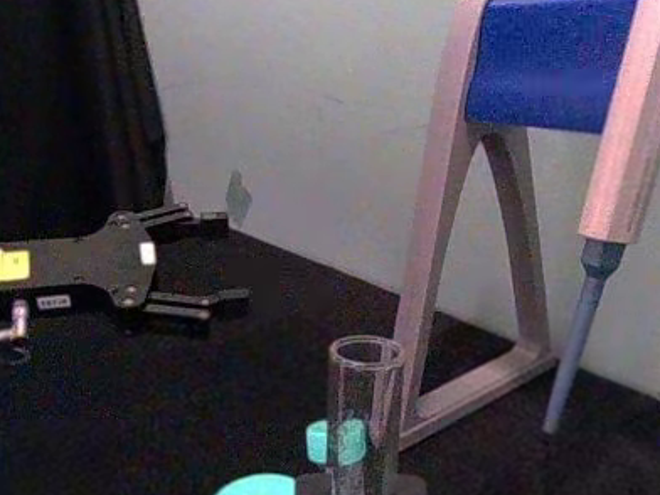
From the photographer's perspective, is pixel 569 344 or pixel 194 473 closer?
pixel 569 344

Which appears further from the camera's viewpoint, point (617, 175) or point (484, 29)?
point (484, 29)

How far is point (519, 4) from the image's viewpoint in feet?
1.176

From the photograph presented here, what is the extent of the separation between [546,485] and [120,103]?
2.631ft

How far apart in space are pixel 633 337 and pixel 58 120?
31.67 inches

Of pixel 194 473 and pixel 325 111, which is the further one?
pixel 325 111

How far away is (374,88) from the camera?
2.059 feet

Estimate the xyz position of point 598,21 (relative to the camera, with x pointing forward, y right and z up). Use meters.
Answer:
(0.321, 0.128, 0.108)

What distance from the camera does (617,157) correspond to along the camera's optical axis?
27.9 centimetres

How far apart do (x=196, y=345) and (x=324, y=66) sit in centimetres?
30.7

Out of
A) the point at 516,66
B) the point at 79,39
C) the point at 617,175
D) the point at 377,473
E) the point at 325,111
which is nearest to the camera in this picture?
the point at 377,473

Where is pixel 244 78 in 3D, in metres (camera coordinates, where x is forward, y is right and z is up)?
(0.797, -0.101, 0.200)

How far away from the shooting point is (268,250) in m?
0.815

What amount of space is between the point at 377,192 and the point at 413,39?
0.503 feet

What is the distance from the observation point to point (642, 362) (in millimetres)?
464

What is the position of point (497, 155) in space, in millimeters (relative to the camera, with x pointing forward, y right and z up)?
(422, 106, 58)

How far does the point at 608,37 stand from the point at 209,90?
2.075ft

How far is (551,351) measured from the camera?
502mm

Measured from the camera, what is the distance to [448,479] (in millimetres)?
390

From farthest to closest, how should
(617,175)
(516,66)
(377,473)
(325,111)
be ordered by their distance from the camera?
(325,111)
(516,66)
(617,175)
(377,473)

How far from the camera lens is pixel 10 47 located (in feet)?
2.909

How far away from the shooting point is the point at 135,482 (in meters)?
0.396

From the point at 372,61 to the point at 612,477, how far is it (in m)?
0.409
